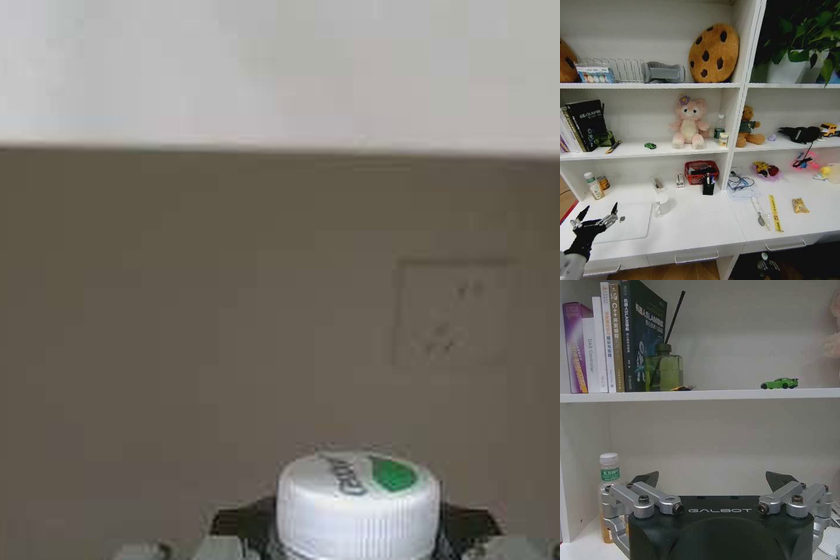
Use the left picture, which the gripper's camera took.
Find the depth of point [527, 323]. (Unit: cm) 72.4 centimeters
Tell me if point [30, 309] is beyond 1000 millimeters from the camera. No
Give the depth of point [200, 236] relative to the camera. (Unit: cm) 66.9 centimeters
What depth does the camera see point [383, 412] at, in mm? 729 millimeters
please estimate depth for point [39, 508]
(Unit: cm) 71.3 centimeters
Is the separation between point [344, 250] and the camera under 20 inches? No
